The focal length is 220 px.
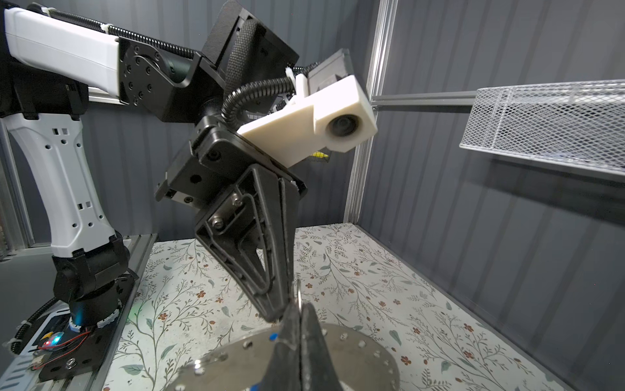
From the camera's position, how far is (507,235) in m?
0.48

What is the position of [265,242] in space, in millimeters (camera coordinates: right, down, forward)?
(-21, 29, 128)

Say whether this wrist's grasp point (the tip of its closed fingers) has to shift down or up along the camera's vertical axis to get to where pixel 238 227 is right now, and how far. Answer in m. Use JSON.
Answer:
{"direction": "up", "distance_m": 0.027}

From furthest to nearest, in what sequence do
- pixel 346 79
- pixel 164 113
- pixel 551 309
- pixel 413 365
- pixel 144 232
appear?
pixel 144 232
pixel 551 309
pixel 413 365
pixel 164 113
pixel 346 79

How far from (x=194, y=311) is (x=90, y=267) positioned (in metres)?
0.19

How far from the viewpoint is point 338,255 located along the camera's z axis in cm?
68.6

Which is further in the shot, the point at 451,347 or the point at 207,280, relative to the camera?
the point at 207,280

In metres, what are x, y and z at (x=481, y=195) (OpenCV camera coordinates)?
(0.433, 0.013, 0.525)

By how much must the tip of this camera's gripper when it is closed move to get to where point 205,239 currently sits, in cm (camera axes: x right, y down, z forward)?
(-6.4, -1.9, 5.4)

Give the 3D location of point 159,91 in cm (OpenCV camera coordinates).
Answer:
(-13.0, -8.5, 20.1)

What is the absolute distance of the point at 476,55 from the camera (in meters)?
0.53

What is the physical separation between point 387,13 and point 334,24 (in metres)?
0.20

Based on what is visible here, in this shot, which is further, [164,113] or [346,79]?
[164,113]

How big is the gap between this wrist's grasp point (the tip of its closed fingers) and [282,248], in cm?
3.9

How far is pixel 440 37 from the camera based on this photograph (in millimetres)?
609

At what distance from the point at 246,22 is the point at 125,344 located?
48.9 cm

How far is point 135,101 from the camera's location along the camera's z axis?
0.708ft

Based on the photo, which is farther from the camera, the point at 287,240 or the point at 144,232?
the point at 144,232

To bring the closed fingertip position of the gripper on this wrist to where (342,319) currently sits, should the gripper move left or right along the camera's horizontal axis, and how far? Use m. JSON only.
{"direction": "right", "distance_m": 0.088}

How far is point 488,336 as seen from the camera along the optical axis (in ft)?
1.51

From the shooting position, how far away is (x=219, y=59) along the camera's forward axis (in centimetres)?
19.8

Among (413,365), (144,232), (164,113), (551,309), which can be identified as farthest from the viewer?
(144,232)

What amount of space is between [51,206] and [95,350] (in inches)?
8.76

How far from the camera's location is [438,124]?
2.022 feet

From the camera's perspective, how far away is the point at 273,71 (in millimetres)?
188

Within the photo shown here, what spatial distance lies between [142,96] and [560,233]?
0.69 metres

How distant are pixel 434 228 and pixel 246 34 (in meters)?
0.67
